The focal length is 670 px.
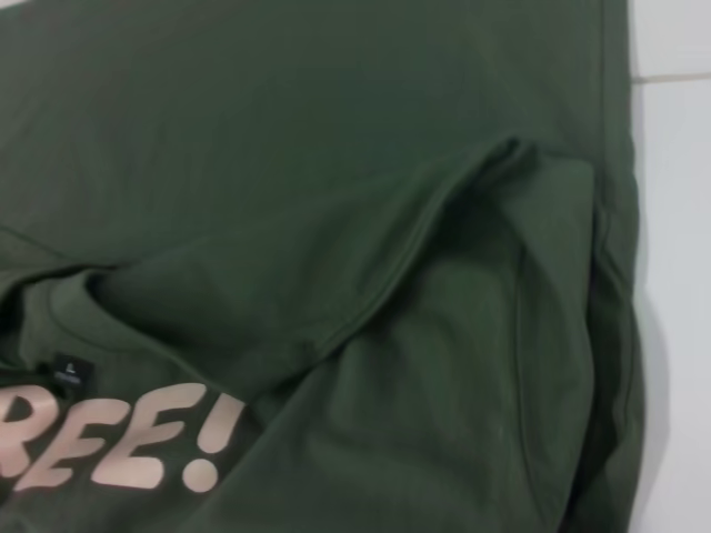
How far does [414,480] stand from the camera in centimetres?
24.6

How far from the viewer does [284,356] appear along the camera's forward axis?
29.4 centimetres

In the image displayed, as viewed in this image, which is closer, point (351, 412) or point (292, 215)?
point (351, 412)

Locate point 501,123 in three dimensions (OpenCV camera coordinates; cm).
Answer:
(6.5, -6.8, 31.6)

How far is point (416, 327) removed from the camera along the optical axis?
0.911 ft

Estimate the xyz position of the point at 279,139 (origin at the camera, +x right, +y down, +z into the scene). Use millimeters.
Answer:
(-45, -70, 364)

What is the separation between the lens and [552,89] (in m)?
0.317

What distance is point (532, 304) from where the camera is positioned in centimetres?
26.6

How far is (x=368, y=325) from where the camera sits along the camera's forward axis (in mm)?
287

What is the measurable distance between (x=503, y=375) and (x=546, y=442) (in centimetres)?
2.9

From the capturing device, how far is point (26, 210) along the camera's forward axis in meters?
0.410

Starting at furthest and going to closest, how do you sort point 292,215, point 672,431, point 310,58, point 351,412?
point 310,58 > point 292,215 > point 351,412 > point 672,431

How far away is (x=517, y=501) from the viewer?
0.233 meters

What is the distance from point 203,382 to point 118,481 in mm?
54

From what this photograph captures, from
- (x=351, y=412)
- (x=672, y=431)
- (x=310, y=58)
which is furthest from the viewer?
(x=310, y=58)

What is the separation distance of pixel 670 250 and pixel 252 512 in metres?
0.189

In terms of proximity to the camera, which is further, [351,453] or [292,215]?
[292,215]

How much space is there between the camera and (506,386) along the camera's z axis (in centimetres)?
25.4

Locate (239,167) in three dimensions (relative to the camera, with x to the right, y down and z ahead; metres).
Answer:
(-0.066, -0.055, 0.364)

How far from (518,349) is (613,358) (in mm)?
34

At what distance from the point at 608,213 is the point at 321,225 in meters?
0.129

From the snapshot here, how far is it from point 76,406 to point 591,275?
0.242m

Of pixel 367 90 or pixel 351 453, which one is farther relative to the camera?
pixel 367 90
